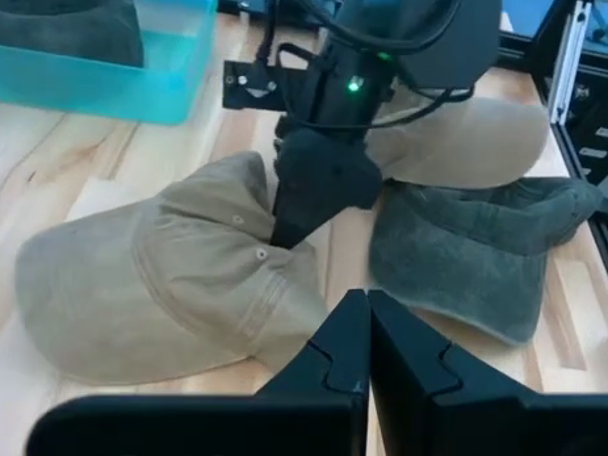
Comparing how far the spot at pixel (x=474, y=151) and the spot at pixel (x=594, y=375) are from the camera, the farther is the spot at pixel (x=474, y=151).
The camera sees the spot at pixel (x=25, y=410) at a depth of 27 cm.
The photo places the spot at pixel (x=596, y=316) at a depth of 36 cm.
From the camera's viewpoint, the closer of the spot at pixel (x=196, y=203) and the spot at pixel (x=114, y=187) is the spot at pixel (x=196, y=203).
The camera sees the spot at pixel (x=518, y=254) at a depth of 35 cm.
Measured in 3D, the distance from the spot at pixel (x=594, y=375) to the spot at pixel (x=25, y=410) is 41 cm.
